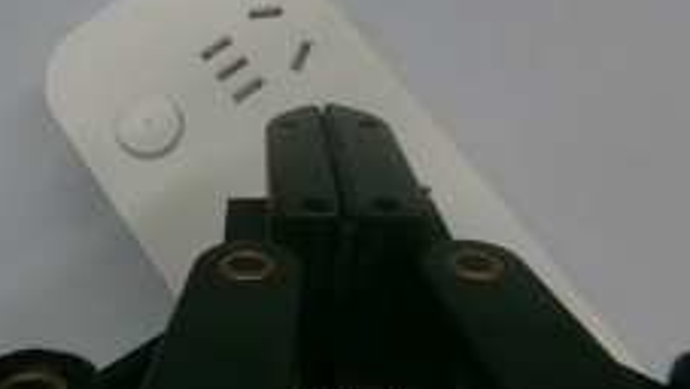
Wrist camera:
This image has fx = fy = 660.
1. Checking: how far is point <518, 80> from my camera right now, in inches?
7.3 in.
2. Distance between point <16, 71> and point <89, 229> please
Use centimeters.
About 5.2 cm.
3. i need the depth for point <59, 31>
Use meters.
Somewhere near 0.182 m.
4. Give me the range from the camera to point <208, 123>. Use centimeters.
It's 14.4 cm away.
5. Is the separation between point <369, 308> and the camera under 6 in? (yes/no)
yes
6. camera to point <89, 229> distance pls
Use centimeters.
Approximately 16.7 cm.
